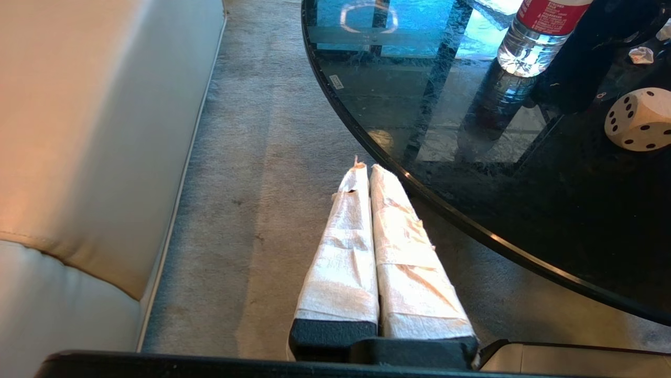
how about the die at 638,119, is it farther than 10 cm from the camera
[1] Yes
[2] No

[1]

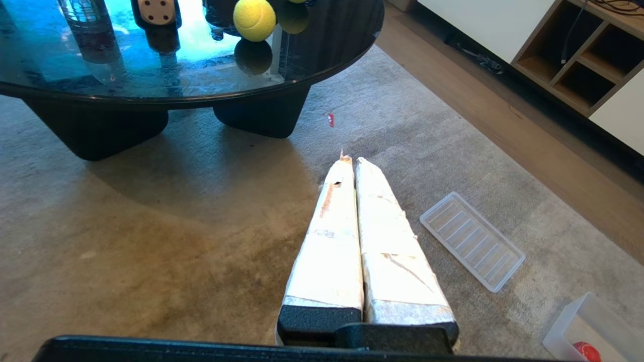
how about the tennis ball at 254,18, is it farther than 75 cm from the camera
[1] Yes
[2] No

[2]

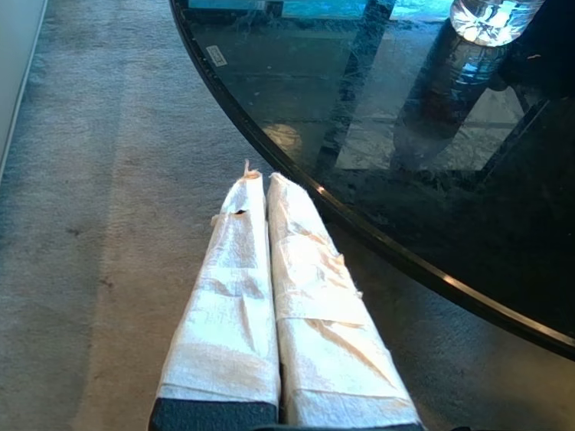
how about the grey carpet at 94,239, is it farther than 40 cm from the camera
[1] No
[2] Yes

[2]

